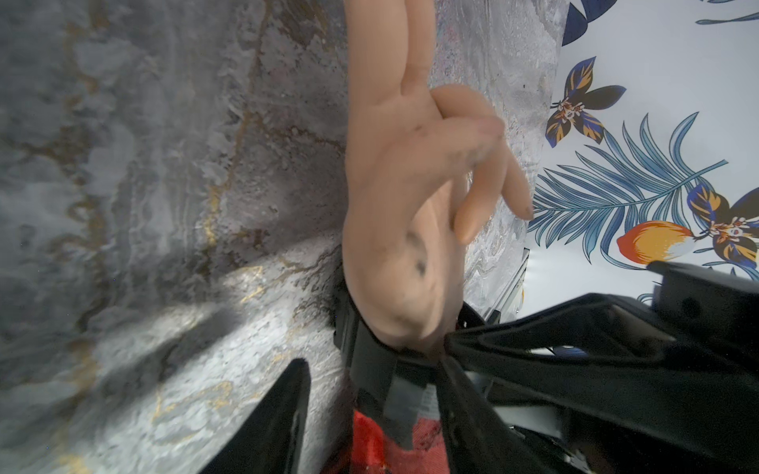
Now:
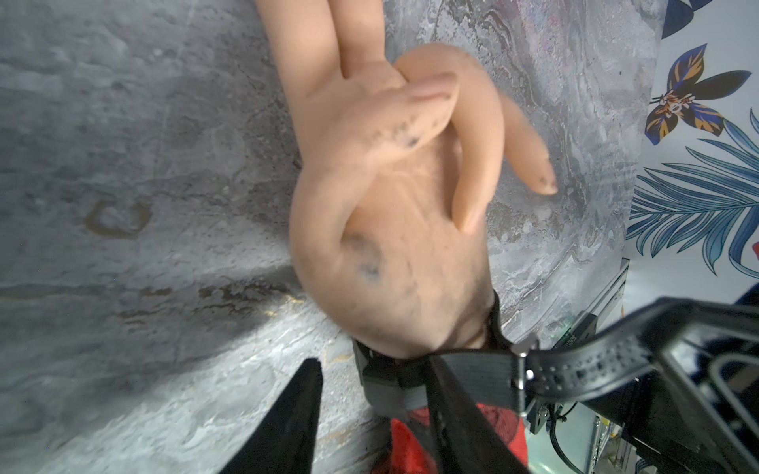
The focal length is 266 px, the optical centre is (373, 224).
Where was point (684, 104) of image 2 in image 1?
[576, 112]
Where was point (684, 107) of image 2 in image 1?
[576, 114]
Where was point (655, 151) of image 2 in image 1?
[552, 154]
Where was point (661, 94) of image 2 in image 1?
[559, 101]
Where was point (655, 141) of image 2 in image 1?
[553, 144]
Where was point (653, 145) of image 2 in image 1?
[551, 147]
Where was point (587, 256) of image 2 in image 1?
[492, 263]
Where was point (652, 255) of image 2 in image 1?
[547, 246]
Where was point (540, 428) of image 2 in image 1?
hidden
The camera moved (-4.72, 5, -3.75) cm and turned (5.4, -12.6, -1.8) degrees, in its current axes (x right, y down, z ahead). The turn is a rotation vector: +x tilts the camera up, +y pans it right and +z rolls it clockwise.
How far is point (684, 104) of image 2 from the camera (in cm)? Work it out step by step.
Match in image 1: (576, 112)
Lens distortion: small, but non-square pixels can throw off triangulation
Estimated depth ~ 42.8 cm
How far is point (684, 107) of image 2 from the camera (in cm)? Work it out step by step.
Match in image 1: (576, 114)
Lens distortion: small
Without the rotation = (576, 114) rotated by (-5.4, 12.6, 1.8) degrees = (682, 130)
Parallax in y = 130 - 107 = 23 px
Pixels from centre = 130 - 224 = -94 px
Depth = (focal length * move down - pixels from centre * move ahead) / parallax = (266 * 5 - (-94) * (-3.75)) / 23 = (1330 - 352.5) / 23 = 977.5 / 23 = 42.5 cm
